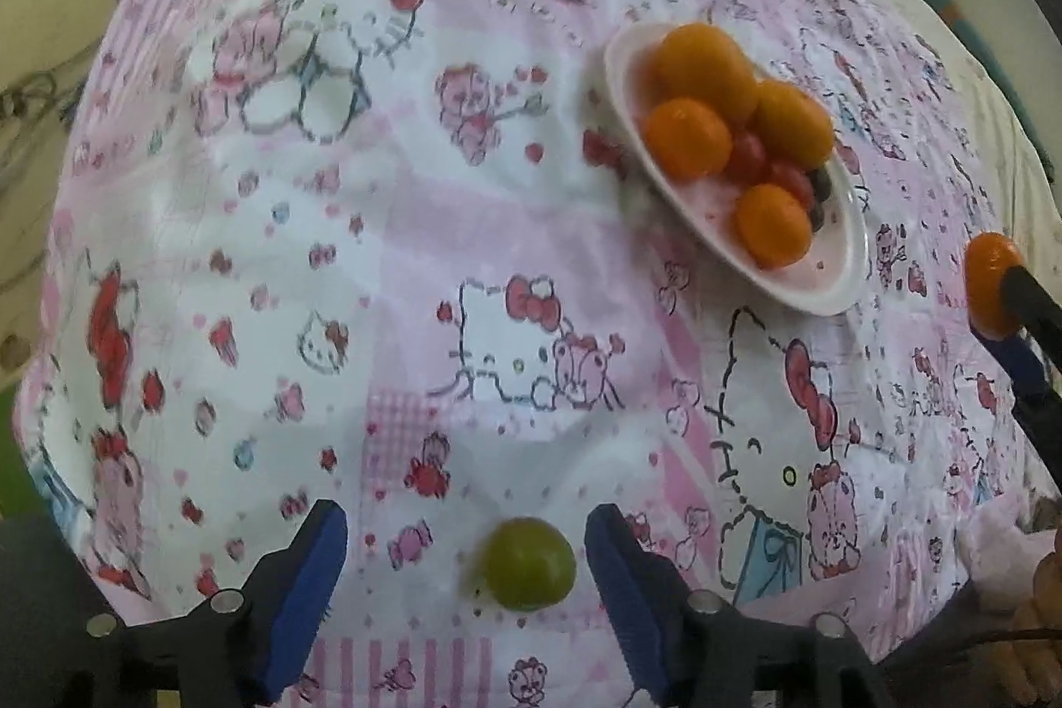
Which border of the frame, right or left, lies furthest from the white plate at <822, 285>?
Left.

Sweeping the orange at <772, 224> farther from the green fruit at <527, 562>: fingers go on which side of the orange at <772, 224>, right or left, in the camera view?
Left.

